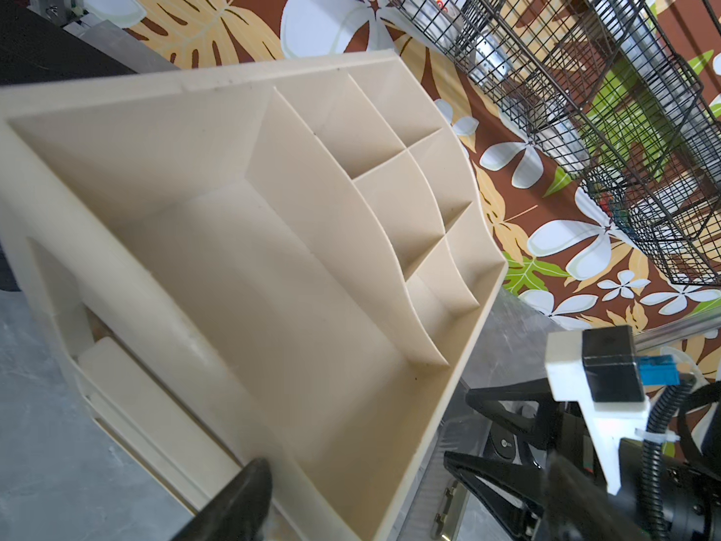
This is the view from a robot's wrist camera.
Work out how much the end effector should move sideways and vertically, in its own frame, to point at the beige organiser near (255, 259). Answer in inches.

left by 3.2 in, then up by 0.9 in

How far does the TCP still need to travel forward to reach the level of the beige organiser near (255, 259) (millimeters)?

about 105 mm

